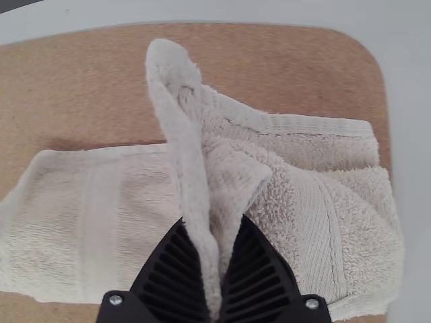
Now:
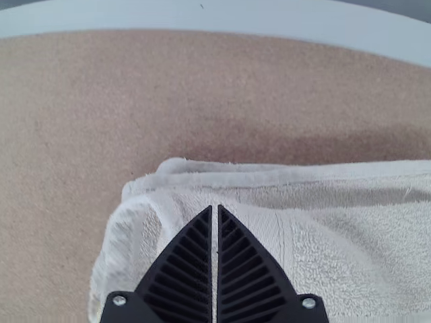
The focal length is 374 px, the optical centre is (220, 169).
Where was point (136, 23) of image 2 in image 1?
[21, 37]
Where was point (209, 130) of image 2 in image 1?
[64, 121]
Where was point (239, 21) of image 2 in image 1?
[97, 16]
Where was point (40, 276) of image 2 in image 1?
out of view
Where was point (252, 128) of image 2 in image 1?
[96, 115]
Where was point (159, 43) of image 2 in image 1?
[34, 51]
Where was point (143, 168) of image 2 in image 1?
[19, 162]
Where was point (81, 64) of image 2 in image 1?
out of view
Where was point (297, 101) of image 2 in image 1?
[136, 82]
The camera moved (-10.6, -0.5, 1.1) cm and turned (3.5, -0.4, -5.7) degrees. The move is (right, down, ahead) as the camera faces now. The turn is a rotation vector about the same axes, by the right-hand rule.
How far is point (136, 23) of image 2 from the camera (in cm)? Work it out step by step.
Match in image 1: (21, 37)
Lens distortion: too large to triangulate
Depth ≈ 28.2 cm
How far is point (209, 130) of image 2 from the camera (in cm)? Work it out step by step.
Match in image 1: (64, 121)
Lens distortion: too large to triangulate
Depth ≈ 24.8 cm
